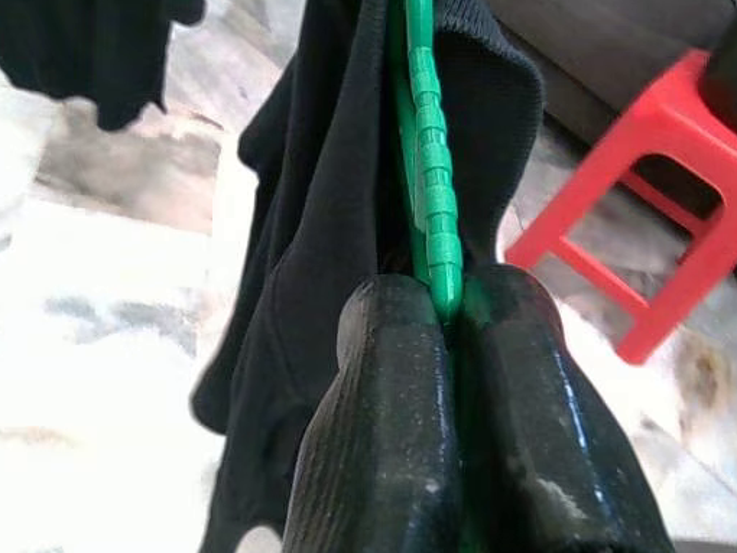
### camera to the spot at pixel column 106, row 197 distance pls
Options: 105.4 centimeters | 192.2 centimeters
105.4 centimeters

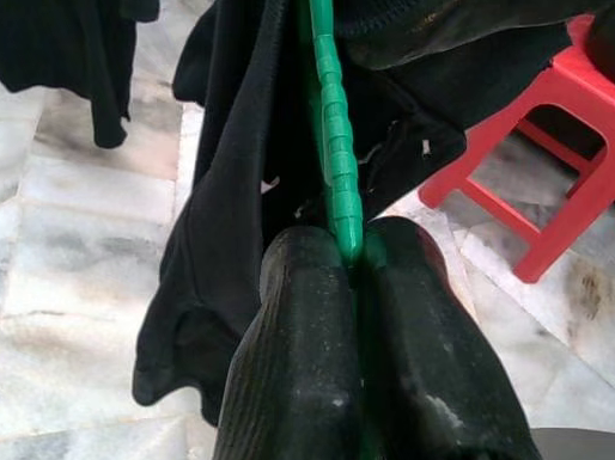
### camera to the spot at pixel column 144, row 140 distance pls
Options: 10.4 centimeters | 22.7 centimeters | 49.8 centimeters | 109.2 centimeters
109.2 centimeters

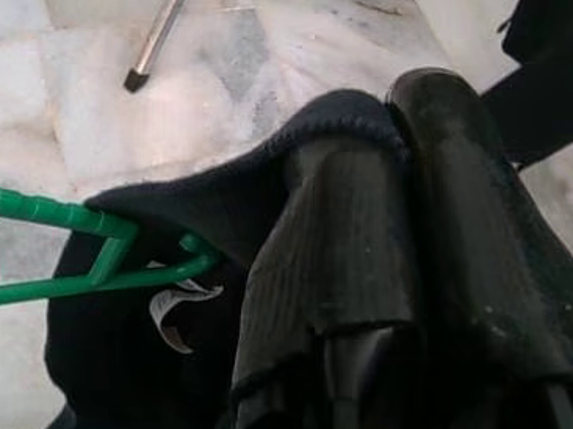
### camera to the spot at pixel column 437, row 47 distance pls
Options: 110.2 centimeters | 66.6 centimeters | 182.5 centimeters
110.2 centimeters

